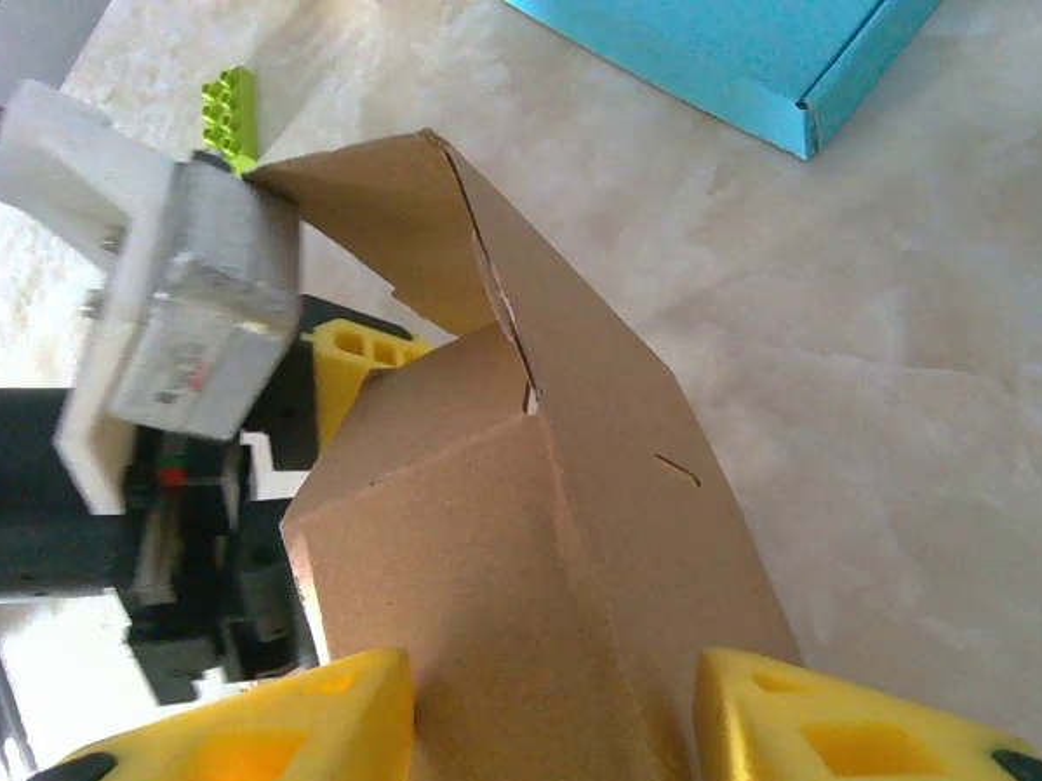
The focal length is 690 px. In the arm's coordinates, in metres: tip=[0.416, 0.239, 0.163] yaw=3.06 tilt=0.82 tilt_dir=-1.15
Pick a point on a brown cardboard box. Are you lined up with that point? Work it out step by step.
Brown cardboard box: pixel (517, 513)
Going straight down, the gripper lands at: (554, 683)
Offset right in the picture ≈ -0.003 m
Offset up in the picture ≈ 0.023 m
Picture right, in the arm's axes = (cos(yaw), sin(yaw)) = (cos(3.06), sin(3.06)) = (-0.997, 0.082)
Picture up, in the arm's axes = (-sin(yaw), cos(yaw)) = (-0.082, -0.997)
Move = offset right * picture right + offset up * picture up = -0.003 * (-0.997, 0.082) + 0.023 * (-0.082, -0.997) = (0.001, -0.023) m
New position = tip + move = (0.416, 0.239) + (0.001, -0.023) = (0.417, 0.216) m
Distance to move = sqrt(0.001^2 + (-0.023)^2) = 0.023 m
Lined up (within 0.02 m)? 0.023 >= 0.02, so no
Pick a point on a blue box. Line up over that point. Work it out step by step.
Blue box: pixel (783, 68)
Going straight down, the gripper lands at: (554, 683)
Offset right in the picture ≈ 0.029 m
Offset up in the picture ≈ 0.178 m
Picture right, in the arm's axes = (cos(yaw), sin(yaw)) = (cos(3.06), sin(3.06)) = (-0.997, 0.082)
Picture up, in the arm's axes = (-sin(yaw), cos(yaw)) = (-0.082, -0.997)
Move = offset right * picture right + offset up * picture up = 0.029 * (-0.997, 0.082) + 0.178 * (-0.082, -0.997) = (-0.044, -0.175) m
New position = tip + move = (0.416, 0.239) + (-0.044, -0.175) = (0.372, 0.064) m
Distance to move = sqrt((-0.044)^2 + (-0.175)^2) = 0.180 m
Lined up before moving (within 0.02 m)? 0.180 >= 0.02, so no
